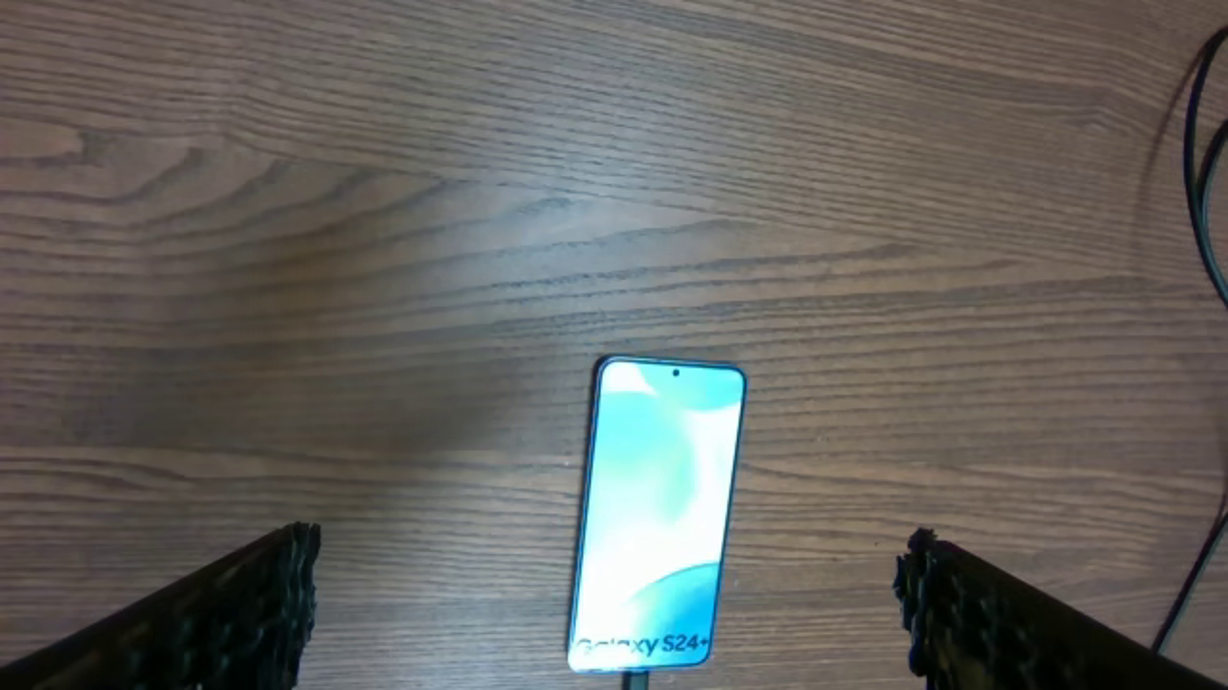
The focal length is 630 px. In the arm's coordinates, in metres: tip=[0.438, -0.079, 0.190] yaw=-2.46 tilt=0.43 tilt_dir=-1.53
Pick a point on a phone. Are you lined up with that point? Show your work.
Phone: pixel (666, 403)
Where the gripper would land: (498, 374)
Error right in the picture: about 0.078 m
Error up in the picture: about -0.015 m
Picture right, in the arm's axes = (cos(yaw), sin(yaw)) = (cos(-2.46), sin(-2.46)) = (-0.777, -0.630)
Picture up, in the arm's axes = (-sin(yaw), cos(yaw)) = (0.630, -0.777)
Move = error right * picture right + error up * picture up = 0.078 * (-0.777, -0.630) + (-0.015) * (0.630, -0.777) = (-0.070, -0.037) m
Target = tip + move = (0.438, -0.079) + (-0.070, -0.037) = (0.368, -0.116) m
Distance to move = sqrt((-0.070)^2 + (-0.037)^2) = 0.079 m
Lined up (within 0.02 m)? 0.079 >= 0.02, so no
